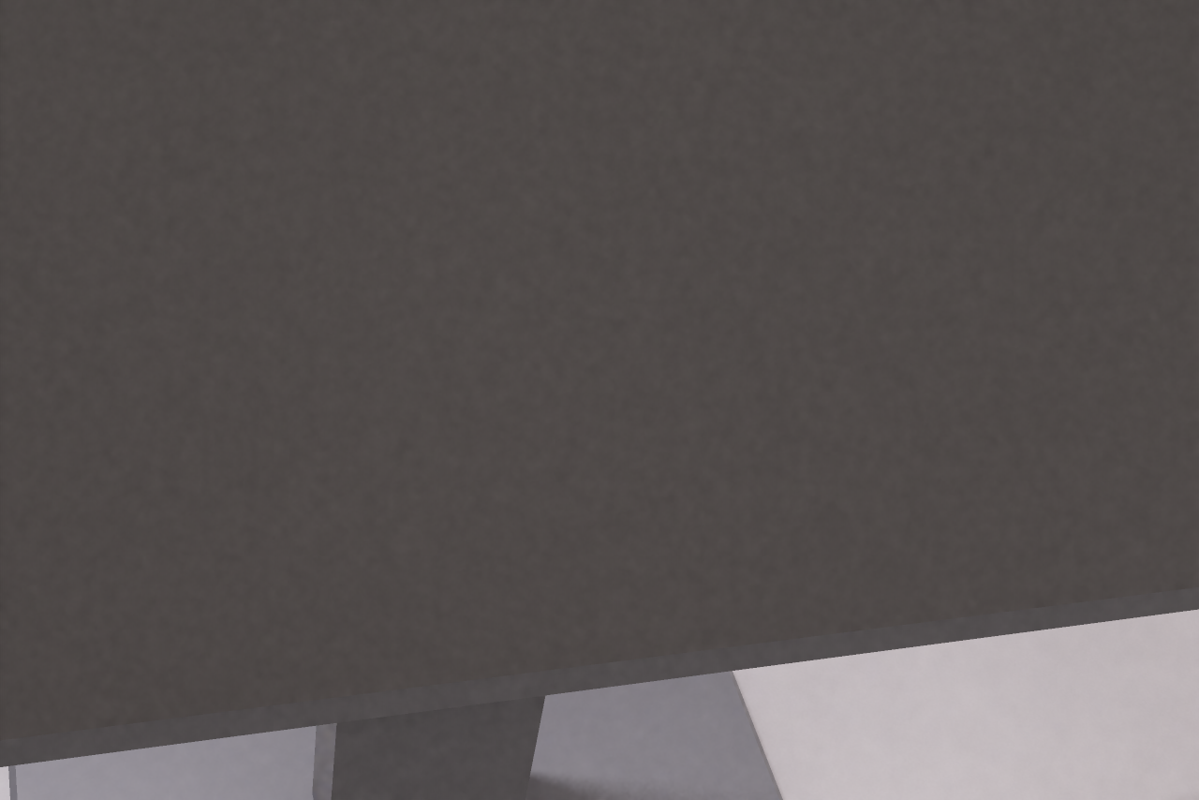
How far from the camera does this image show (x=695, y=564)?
45.0 centimetres

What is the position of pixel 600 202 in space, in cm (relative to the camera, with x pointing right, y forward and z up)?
(0.0, 36.2, 3.8)

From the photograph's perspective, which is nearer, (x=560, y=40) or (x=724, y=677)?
(x=560, y=40)

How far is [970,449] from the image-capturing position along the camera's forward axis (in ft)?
1.466

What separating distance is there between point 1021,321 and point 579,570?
0.117 m

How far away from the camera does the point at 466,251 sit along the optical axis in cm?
36.2

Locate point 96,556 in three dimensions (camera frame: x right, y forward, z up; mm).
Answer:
(-106, 393, -33)

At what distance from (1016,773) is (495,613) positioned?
0.735 ft

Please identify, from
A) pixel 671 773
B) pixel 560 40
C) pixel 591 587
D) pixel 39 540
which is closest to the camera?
pixel 560 40

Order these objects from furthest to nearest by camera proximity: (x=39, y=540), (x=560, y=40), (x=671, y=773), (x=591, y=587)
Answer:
(x=671, y=773) → (x=591, y=587) → (x=39, y=540) → (x=560, y=40)

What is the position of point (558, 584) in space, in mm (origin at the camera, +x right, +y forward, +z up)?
(-10, 441, -44)

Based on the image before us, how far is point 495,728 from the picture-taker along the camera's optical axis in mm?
493

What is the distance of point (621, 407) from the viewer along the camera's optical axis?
0.404m

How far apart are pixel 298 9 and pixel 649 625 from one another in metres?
0.201

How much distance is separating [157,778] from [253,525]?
0.163 m

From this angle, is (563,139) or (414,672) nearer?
(563,139)

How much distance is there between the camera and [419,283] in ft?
1.195

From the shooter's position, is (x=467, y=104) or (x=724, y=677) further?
(x=724, y=677)

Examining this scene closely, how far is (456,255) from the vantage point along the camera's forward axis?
362 mm

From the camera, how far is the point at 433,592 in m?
0.431

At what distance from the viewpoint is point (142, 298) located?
34.9 centimetres

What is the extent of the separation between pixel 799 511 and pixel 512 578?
0.232 ft
